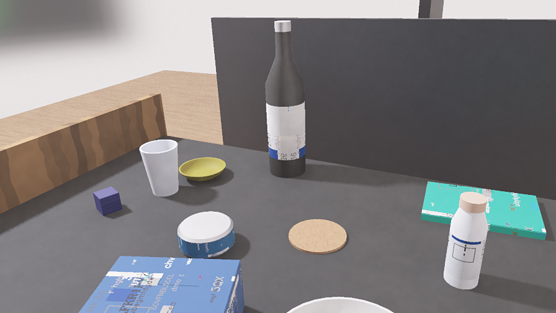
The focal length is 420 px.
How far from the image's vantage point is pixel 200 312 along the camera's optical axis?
42.5 centimetres

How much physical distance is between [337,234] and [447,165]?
0.562m

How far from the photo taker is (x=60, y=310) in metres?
0.534

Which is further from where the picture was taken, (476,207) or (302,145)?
(302,145)

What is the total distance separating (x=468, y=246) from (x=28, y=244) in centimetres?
65.1

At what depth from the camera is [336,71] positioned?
113.4 cm

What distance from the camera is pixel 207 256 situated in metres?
0.613

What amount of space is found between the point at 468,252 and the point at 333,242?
0.193 metres

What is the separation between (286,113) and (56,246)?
45.1 centimetres

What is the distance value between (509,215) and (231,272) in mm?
465

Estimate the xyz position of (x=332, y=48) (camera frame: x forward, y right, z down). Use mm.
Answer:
(1115, 146, -286)

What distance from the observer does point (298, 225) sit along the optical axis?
684 mm

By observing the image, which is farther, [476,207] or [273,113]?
[273,113]

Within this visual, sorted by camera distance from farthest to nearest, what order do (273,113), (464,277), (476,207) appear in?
(273,113) > (464,277) > (476,207)

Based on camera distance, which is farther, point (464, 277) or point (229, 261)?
point (464, 277)

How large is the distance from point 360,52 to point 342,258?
64.3cm

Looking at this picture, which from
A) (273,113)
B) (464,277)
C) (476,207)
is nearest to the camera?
(476,207)

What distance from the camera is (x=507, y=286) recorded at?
54.1 cm

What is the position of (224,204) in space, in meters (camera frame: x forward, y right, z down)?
(0.765, -0.098, 0.088)

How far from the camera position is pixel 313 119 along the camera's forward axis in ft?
4.008

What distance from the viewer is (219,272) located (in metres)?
0.481

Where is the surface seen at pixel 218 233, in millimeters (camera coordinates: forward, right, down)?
(618, -87, 113)

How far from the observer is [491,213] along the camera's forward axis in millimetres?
678
